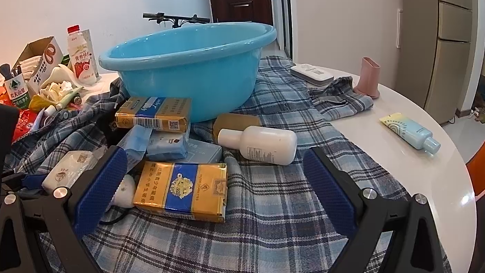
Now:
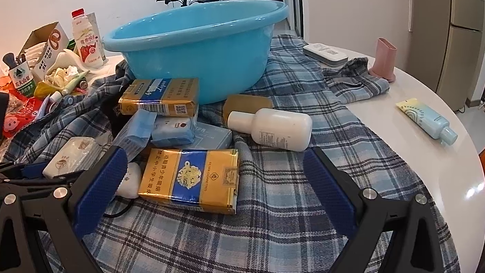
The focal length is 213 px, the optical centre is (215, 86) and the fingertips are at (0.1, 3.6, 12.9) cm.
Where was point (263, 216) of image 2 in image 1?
[252, 223]
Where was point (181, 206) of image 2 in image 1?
[174, 215]
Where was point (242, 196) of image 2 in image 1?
[232, 206]
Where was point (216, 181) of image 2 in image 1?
[207, 192]
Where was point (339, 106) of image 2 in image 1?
[323, 123]
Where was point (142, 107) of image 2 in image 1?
[137, 121]
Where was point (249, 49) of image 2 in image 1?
[239, 71]
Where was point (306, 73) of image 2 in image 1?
[292, 93]
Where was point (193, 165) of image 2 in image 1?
[185, 176]
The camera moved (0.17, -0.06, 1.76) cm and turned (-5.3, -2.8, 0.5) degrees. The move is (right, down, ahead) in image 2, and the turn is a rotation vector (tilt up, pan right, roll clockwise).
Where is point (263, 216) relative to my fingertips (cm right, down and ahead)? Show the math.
In image 1: (252, 223)
Lens distortion: too large to triangulate
Estimated depth ≈ 14.1 cm
Right of the camera ≈ 3.8 cm
Down from the camera ≈ 10.3 cm
From the fingertips = (right, down, depth) − fingertips = (3.8, 10.3, 14.1) − (0.1, 3.6, 12.9) = (3.7, 6.7, 1.2) cm
Between the fingers? no
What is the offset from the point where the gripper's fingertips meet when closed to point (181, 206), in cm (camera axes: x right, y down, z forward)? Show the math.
In image 1: (174, 215)
Lens distortion: too large to triangulate
Estimated depth ≈ 15.6 cm
Right of the camera ≈ -2.8 cm
Down from the camera ≈ 10.1 cm
From the fingertips = (right, down, depth) − fingertips = (-2.8, 10.1, 15.6) − (0.1, 3.6, 12.9) = (-2.9, 6.5, 2.7) cm
Between the fingers? no
